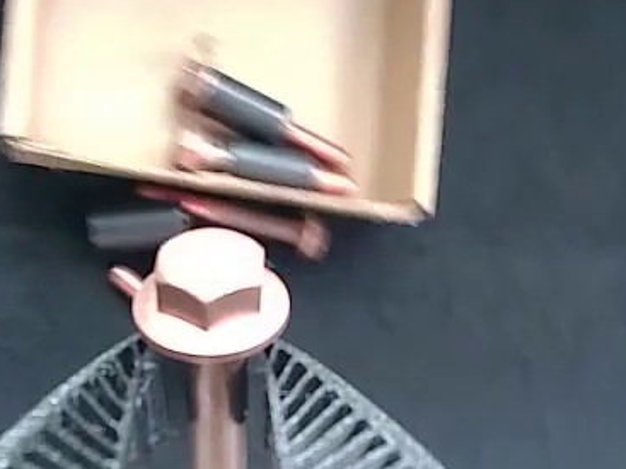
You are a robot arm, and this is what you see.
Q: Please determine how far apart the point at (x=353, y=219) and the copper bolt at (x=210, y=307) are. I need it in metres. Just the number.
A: 0.230
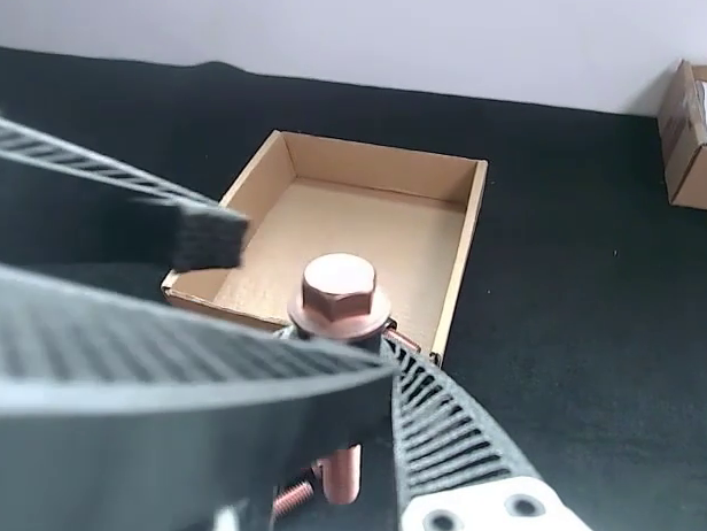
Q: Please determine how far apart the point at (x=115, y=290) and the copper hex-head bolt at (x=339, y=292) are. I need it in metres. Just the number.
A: 0.286
